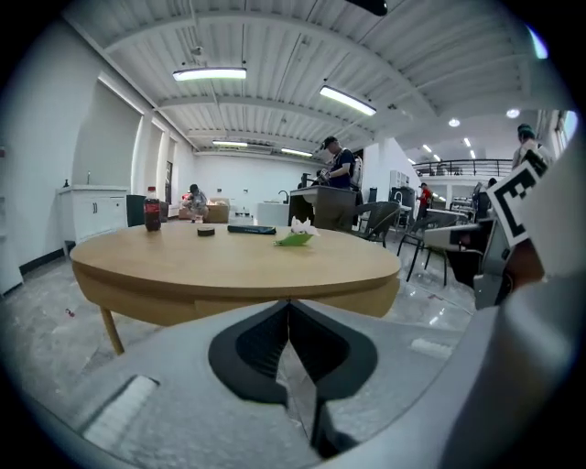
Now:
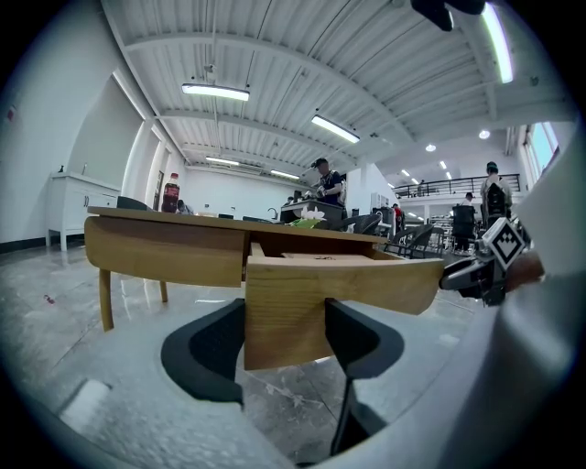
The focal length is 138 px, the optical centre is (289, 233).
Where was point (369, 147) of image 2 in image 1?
[387, 119]
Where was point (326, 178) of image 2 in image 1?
[336, 157]
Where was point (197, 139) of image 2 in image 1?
[201, 124]
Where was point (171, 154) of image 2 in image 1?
[177, 143]
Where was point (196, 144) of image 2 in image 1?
[200, 129]
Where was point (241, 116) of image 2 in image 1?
[242, 95]
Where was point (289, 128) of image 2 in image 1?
[297, 102]
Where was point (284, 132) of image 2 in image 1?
[291, 107]
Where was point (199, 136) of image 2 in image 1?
[202, 121]
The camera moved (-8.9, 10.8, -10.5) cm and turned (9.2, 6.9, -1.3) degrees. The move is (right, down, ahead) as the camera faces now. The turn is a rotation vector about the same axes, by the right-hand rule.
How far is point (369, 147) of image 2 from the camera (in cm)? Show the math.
Match in image 1: (387, 119)
Lens distortion: too large to triangulate
Depth by eye ≈ 317.0 cm
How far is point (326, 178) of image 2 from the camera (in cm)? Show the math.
Match in image 1: (336, 157)
Lens distortion: too large to triangulate
Depth by eye ≈ 203.7 cm
